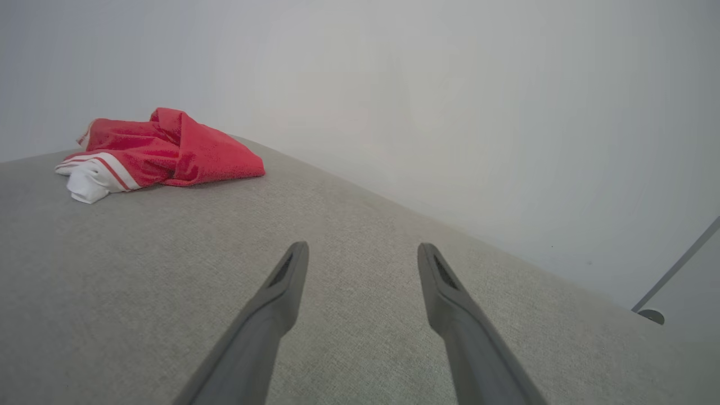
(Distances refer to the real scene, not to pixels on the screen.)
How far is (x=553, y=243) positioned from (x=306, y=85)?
0.598 metres

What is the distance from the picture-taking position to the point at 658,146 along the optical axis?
372 millimetres

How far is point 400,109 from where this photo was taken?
551 mm

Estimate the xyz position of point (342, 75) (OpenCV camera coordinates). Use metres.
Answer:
(-0.035, -0.267, 0.586)

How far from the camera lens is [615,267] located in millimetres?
456

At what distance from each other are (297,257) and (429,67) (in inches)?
19.70

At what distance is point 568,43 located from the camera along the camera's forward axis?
1.267ft

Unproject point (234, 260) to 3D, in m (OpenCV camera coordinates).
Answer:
(-0.108, 0.051, 0.241)

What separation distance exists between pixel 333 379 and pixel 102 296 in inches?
7.03

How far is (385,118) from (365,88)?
0.247 ft

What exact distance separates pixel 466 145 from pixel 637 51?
10.15 inches

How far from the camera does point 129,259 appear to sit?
226mm

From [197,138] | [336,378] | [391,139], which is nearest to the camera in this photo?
[336,378]

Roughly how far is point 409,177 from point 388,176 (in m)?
0.049

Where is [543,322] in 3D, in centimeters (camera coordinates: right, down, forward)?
(16.7, 11.0, 24.8)

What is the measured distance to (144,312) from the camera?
7.49 inches

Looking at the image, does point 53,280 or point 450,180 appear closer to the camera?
point 53,280

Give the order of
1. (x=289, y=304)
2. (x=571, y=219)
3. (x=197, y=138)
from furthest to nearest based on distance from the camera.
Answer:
1. (x=571, y=219)
2. (x=197, y=138)
3. (x=289, y=304)

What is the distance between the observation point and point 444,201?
57.2 cm

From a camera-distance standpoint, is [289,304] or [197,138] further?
[197,138]

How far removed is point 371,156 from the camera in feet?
2.036

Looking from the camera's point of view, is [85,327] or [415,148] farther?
[415,148]

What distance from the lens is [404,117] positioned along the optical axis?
0.552m
